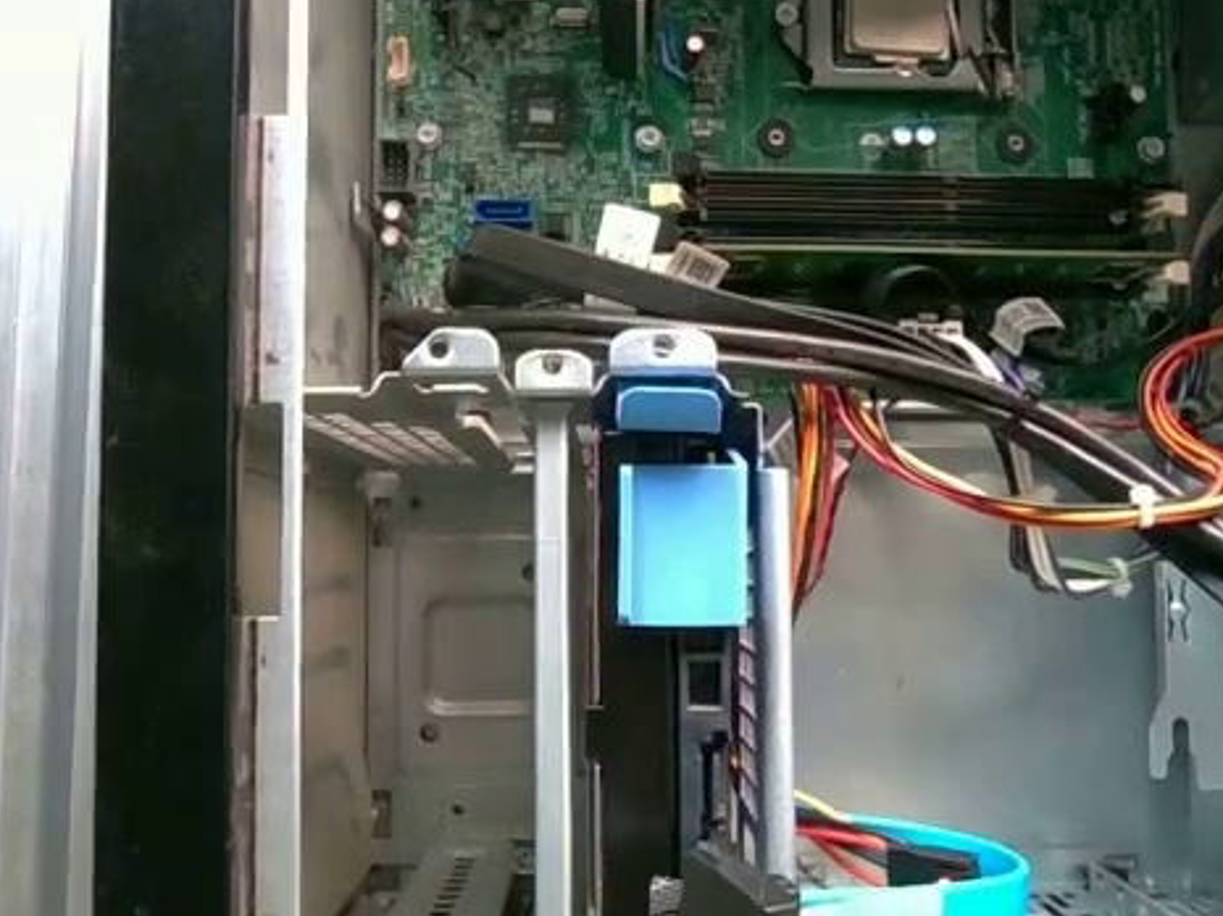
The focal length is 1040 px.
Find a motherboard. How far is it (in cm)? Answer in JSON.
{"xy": [871, 80], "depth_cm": 31.3}
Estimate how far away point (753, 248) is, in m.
0.278
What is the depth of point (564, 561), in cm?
17.0
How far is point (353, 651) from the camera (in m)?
0.293
